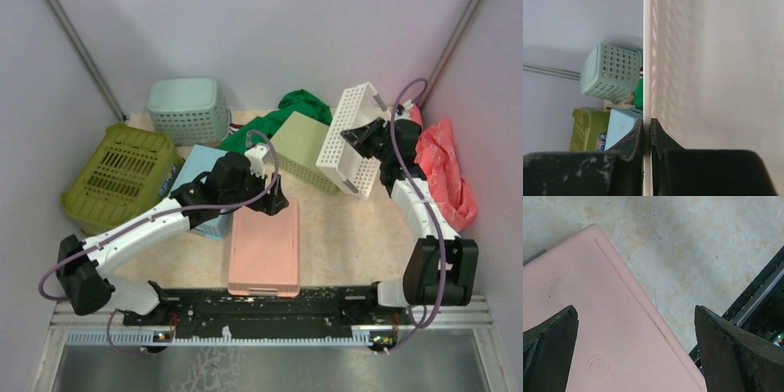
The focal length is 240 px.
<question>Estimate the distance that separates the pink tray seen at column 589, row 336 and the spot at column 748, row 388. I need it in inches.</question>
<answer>8 in</answer>
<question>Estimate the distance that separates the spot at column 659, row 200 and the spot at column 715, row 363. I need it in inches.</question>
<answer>13 in</answer>
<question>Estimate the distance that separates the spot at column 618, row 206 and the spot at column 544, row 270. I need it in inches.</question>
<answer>7 in</answer>
